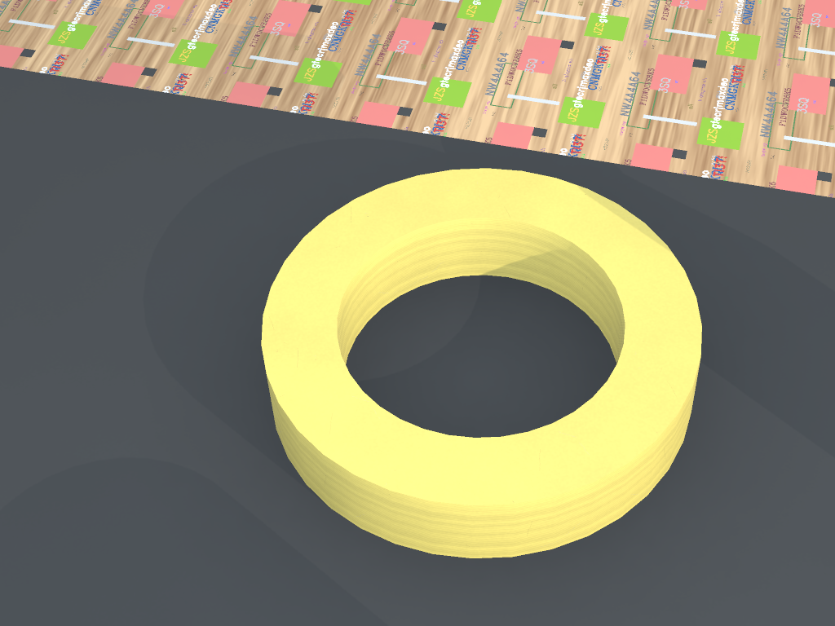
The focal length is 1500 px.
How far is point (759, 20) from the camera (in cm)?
173.8
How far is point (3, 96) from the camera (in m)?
0.50
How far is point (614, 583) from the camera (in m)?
0.37
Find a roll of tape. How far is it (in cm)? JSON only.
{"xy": [487, 475], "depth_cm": 36.4}
